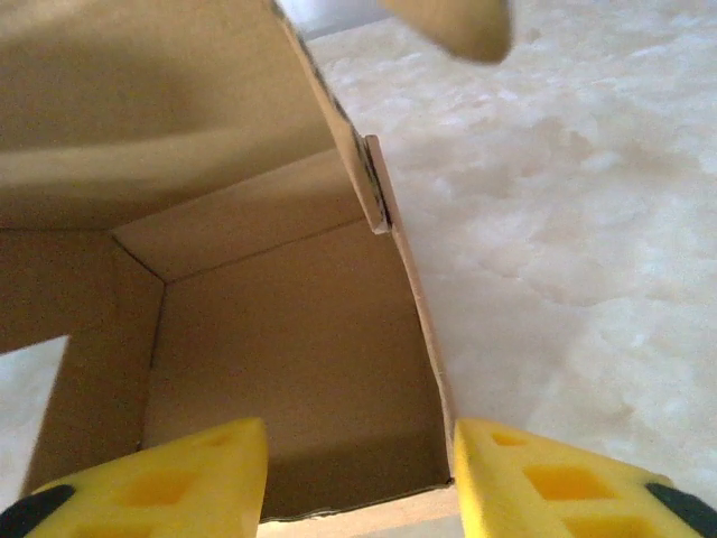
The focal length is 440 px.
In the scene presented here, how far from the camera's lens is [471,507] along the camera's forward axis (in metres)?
0.084

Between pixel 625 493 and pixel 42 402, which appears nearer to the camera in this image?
pixel 625 493

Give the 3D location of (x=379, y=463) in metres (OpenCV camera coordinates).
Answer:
(0.008, 0.073, 0.170)

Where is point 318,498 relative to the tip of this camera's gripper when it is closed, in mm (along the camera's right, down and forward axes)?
(-16, 51, 76)

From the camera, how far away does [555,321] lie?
0.601 feet

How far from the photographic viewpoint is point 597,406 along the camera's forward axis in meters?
0.160

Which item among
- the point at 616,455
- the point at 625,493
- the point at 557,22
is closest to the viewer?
the point at 625,493

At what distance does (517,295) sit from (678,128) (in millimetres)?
125

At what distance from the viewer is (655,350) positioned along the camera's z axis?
165mm

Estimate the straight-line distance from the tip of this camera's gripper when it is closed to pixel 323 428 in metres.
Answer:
0.097

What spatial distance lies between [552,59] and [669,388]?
215mm

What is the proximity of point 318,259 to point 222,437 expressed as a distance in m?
0.156

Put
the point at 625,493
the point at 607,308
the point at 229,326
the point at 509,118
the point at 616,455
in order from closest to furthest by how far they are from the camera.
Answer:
1. the point at 625,493
2. the point at 616,455
3. the point at 607,308
4. the point at 229,326
5. the point at 509,118

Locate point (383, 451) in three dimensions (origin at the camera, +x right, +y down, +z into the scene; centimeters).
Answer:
(1.0, 6.9, 17.2)

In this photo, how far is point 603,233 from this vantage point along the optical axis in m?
0.199

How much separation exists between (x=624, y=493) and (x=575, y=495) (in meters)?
0.010

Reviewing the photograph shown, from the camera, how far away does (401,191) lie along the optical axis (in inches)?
9.93

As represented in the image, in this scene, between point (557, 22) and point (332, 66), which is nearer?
point (557, 22)

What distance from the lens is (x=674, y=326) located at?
0.168 m

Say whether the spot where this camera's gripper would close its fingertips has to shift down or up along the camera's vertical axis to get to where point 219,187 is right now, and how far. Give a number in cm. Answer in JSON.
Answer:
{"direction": "up", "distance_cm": 7.5}

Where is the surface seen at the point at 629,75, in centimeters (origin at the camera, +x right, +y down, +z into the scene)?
(15.5, -11.4, 25.0)

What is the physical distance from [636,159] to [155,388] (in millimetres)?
265

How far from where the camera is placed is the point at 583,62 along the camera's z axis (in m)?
0.269

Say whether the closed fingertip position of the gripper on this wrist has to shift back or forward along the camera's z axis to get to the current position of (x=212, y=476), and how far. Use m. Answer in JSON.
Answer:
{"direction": "back", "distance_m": 0.027}

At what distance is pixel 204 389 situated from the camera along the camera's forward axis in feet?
0.694

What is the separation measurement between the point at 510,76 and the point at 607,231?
0.137m

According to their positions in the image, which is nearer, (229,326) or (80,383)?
(80,383)
